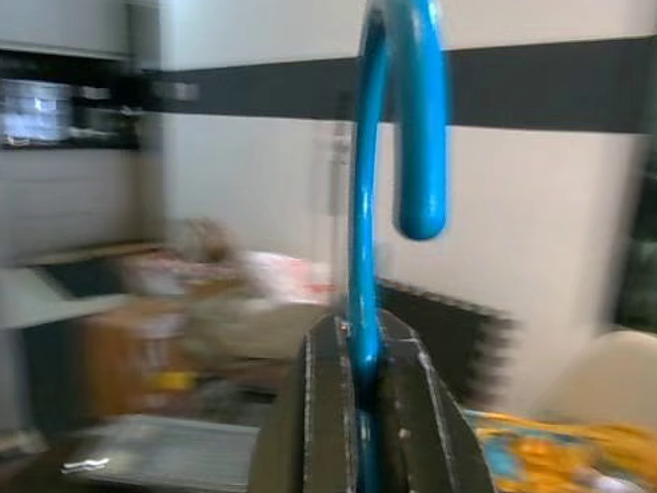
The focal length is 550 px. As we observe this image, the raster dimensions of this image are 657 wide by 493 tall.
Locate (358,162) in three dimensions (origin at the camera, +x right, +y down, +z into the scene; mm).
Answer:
(5, -15, 95)

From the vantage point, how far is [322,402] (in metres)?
0.077

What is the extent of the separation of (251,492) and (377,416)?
22mm

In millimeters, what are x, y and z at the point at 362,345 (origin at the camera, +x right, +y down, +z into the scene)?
(5, 16, 87)

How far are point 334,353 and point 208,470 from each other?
16.93 inches

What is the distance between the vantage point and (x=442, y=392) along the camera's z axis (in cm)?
8.1

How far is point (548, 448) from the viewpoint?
2.359 ft

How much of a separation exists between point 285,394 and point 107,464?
46.0cm

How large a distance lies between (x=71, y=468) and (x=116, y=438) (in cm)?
6.5

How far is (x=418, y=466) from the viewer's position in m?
0.068

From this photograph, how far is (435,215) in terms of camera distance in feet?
0.236

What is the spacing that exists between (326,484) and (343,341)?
0.028m

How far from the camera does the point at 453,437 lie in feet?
0.241

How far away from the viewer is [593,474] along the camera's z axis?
67.8 centimetres

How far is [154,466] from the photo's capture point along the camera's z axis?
465 millimetres

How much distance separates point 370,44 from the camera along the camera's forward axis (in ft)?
0.287

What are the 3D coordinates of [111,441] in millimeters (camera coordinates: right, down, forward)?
(-203, 183, 496)
